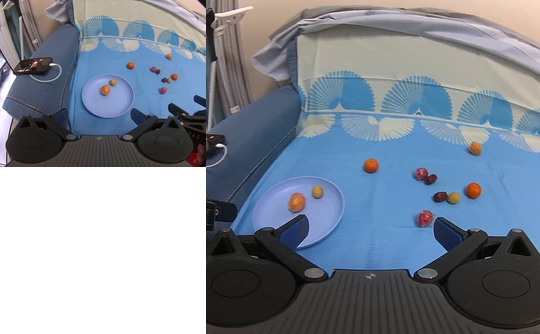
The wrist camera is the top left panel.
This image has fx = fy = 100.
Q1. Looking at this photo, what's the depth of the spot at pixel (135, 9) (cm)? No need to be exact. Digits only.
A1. 50

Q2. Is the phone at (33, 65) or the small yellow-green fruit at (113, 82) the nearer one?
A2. phone

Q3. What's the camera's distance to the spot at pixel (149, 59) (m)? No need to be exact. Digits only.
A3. 0.54

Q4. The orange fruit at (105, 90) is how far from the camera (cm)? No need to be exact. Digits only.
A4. 37

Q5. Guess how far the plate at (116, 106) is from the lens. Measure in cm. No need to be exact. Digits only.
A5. 35

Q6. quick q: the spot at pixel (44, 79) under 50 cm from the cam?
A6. yes

